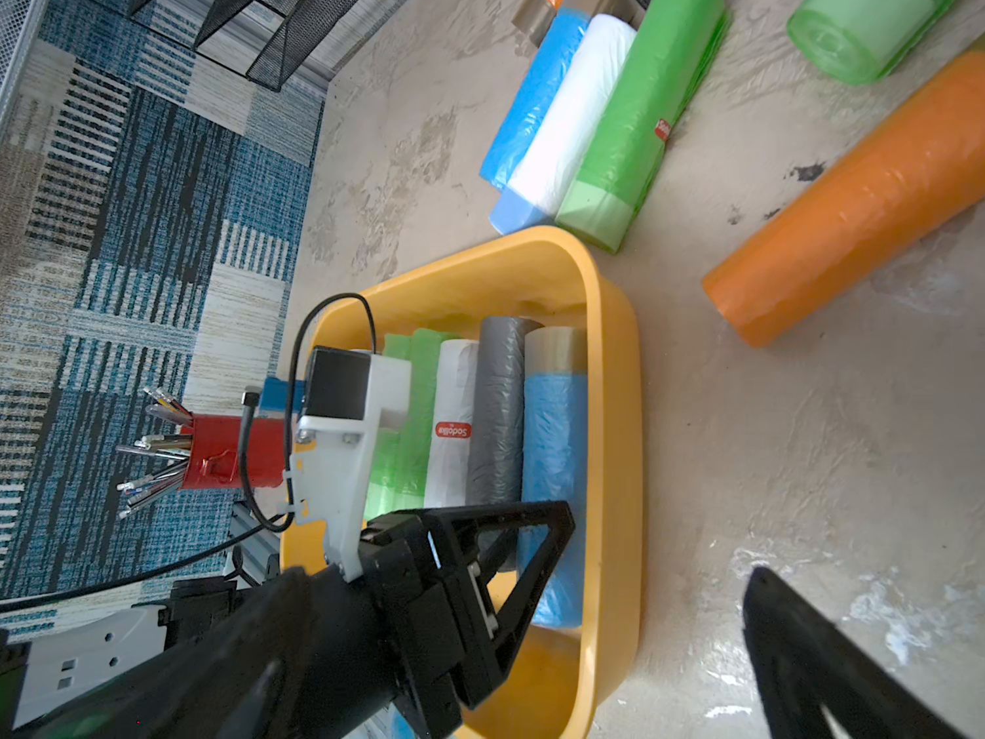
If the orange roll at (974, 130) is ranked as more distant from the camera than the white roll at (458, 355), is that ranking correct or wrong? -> wrong
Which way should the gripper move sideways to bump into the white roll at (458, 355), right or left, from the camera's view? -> left
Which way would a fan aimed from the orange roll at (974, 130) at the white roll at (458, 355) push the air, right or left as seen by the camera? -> left
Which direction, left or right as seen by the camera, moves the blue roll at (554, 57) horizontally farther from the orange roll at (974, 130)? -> left
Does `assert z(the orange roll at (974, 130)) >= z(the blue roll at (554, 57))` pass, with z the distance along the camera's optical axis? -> no
